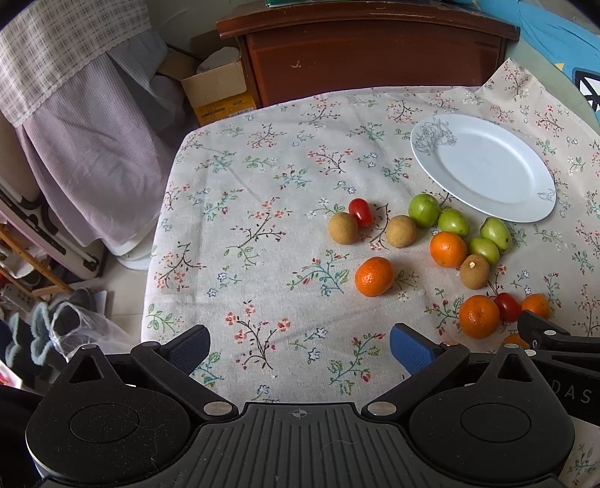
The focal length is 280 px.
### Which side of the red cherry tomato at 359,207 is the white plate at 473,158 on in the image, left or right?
Right.

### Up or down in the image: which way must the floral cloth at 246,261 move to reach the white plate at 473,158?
Up.

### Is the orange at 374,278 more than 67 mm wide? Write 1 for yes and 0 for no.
0

